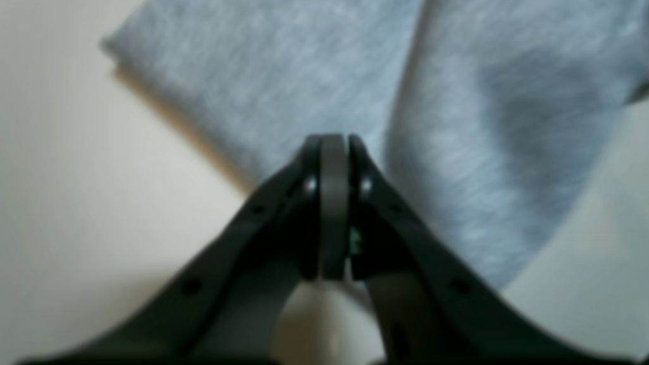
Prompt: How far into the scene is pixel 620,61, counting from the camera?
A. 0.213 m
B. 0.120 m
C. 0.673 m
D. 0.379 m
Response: B. 0.120 m

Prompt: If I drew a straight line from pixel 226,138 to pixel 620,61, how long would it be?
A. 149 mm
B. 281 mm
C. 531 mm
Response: A. 149 mm

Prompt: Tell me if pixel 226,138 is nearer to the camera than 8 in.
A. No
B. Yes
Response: B. Yes

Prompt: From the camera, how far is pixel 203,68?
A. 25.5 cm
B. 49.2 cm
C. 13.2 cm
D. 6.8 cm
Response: C. 13.2 cm

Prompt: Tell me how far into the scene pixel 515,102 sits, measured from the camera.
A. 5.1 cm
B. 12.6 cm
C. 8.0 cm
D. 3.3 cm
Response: B. 12.6 cm

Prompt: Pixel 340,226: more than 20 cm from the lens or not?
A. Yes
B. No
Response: B. No

